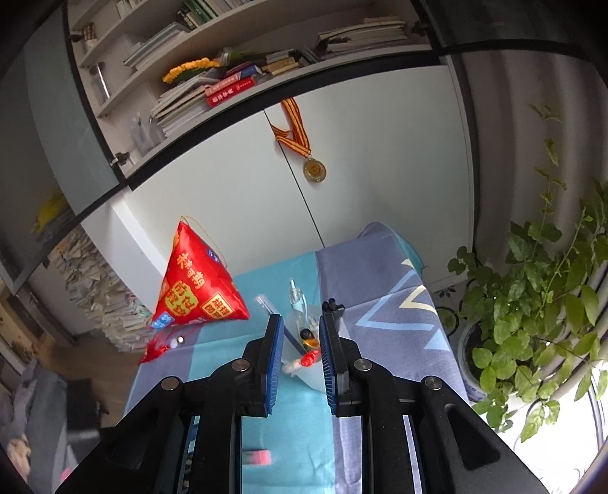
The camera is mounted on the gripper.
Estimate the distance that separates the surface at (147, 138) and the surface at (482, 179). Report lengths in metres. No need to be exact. approx. 1.07m
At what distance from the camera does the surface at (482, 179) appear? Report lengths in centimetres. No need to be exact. approx. 57cm
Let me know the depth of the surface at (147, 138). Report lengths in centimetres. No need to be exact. approx. 52cm
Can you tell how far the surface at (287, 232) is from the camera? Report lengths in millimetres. approx. 684mm
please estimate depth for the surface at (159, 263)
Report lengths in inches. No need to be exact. approx. 28in
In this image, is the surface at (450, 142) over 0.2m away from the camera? yes
